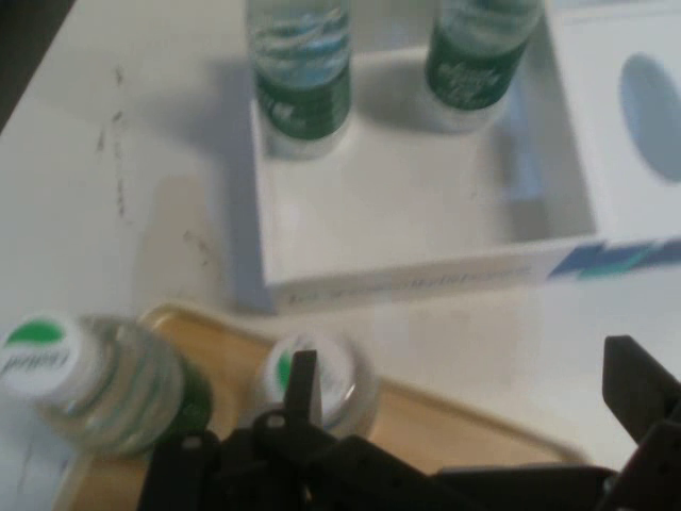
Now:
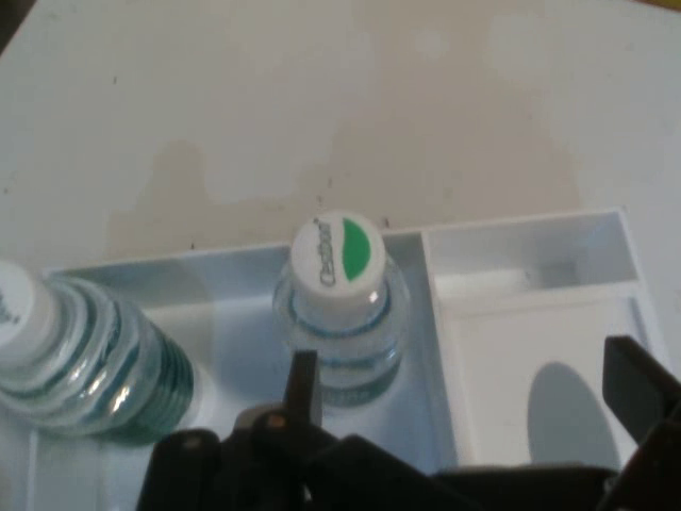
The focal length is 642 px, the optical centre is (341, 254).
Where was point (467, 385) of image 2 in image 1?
[572, 72]
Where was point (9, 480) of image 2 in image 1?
[200, 185]
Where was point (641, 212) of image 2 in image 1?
out of view
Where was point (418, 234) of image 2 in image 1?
out of view
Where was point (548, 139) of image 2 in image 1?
out of view
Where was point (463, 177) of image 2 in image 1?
out of view
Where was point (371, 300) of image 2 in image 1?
out of view
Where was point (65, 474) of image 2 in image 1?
[244, 179]
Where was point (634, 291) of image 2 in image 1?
out of view
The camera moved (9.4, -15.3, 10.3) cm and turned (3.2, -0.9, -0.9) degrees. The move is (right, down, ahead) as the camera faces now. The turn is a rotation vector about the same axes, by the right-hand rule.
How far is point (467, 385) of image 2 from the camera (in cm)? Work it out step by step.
Same point in image 1: (572, 72)
Lens distortion: small
Corrected for the turn = (572, 72) rotated by (-3.2, 0.9, 0.9) degrees = (583, 113)
Parallax in y = 113 - 385 = -272 px
Pixels from centre = 113 - 254 = -141 px
Depth = (focal length * move down - pixels from centre * move ahead) / parallax = (642 * (-15.3) - (-141) * 10.3) / (-272) = (-9822.6 - (-1452.3)) / (-272) = -8370.3 / (-272) = 30.8 cm
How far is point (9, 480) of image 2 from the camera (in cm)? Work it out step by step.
Same point in image 1: (200, 185)
Lens distortion: small
Corrected for the turn = (200, 185) rotated by (-3.2, 0.9, 0.9) degrees = (212, 219)
Parallax in y = 219 - 480 = -261 px
Pixels from centre = 219 - 254 = -35 px
Depth = (focal length * move down - pixels from centre * move ahead) / parallax = (642 * (-15.3) - (-35) * 10.3) / (-261) = (-9822.6 - (-360.5)) / (-261) = -9462.1 / (-261) = 36.3 cm
